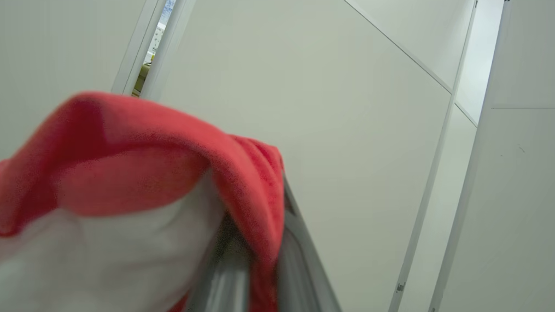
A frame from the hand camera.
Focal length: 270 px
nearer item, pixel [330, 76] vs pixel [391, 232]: pixel [330, 76]
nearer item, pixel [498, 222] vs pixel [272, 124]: pixel [272, 124]
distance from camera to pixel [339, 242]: 83.4 cm
